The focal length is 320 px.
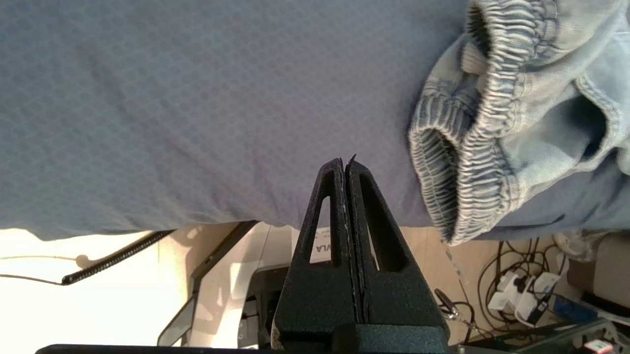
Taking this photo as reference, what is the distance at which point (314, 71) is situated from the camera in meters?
0.24

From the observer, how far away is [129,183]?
22.3cm

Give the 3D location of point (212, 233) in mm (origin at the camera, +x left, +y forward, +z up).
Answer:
(251, 788, -128)

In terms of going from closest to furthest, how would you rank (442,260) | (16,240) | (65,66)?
1. (65,66)
2. (16,240)
3. (442,260)

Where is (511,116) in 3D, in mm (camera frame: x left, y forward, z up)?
(-156, 252, 51)

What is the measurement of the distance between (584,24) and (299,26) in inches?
8.15

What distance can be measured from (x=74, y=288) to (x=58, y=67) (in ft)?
2.28

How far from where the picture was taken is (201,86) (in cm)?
21.3

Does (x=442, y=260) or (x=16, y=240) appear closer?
(x=16, y=240)

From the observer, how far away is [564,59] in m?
0.25

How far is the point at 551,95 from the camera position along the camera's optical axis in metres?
0.26

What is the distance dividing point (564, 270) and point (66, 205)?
1.60m

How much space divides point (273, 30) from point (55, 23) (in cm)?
12.5

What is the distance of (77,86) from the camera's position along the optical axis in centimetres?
18.8

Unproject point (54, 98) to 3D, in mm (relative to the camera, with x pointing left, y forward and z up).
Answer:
(153, 187, 49)

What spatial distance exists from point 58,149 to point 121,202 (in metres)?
0.05

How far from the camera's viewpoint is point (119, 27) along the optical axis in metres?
0.19

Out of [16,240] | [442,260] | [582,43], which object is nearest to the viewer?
[582,43]

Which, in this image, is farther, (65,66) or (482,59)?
(482,59)

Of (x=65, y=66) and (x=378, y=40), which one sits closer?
(x=65, y=66)

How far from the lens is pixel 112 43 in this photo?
18.7 cm

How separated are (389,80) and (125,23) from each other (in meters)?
0.19

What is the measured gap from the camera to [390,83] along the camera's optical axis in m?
0.27
